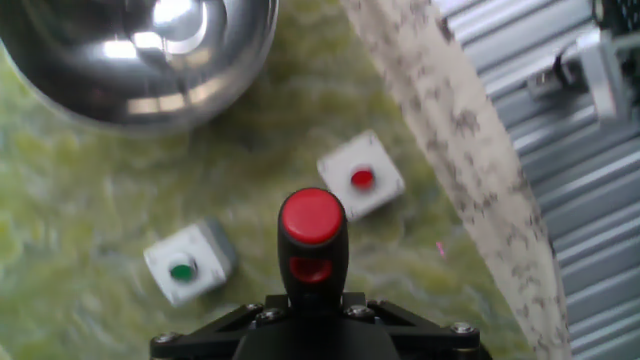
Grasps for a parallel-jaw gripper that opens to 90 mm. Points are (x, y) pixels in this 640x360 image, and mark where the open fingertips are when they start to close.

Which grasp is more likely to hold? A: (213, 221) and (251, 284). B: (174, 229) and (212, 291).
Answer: B

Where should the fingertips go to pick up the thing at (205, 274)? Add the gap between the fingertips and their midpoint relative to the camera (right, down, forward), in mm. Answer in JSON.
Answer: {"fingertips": [[170, 230], [215, 290]], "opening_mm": 89, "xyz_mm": [-153, 100, 534]}

